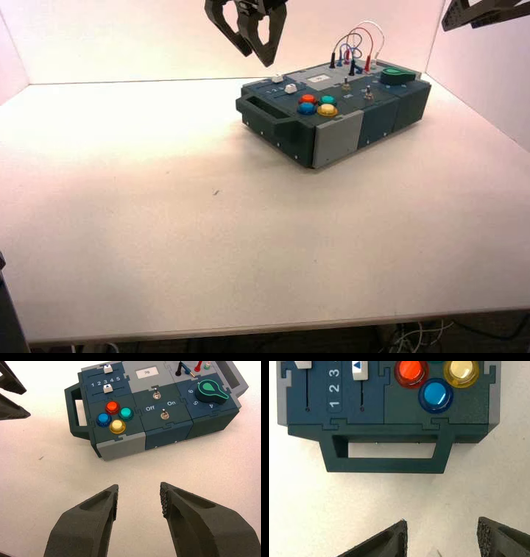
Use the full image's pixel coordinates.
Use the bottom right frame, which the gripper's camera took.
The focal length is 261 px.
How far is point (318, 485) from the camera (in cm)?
34.5
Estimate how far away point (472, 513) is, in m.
0.330
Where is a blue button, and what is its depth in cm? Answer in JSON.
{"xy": [435, 394], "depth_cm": 23.3}
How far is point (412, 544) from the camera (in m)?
0.339
